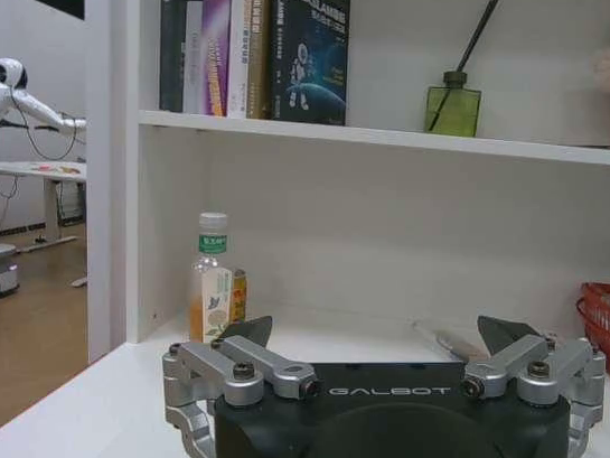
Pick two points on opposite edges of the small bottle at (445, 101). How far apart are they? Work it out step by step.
True size: about 8.2 cm
Opposite edges: (428, 100), (478, 105)
Size in pixels = sqrt((478 - 428)^2 + (105 - 100)^2) = 50 px
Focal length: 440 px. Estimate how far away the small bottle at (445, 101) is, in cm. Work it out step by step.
Distance from the camera = focal length * true size / size in pixels = 440 * 8.2 / 50 = 72.2 cm
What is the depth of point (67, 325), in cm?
230.7
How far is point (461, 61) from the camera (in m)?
0.725
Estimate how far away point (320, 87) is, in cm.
68.9
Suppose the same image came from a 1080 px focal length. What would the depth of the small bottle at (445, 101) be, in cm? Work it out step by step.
Distance from the camera = focal length * true size / size in pixels = 1080 * 8.2 / 50 = 177.1 cm
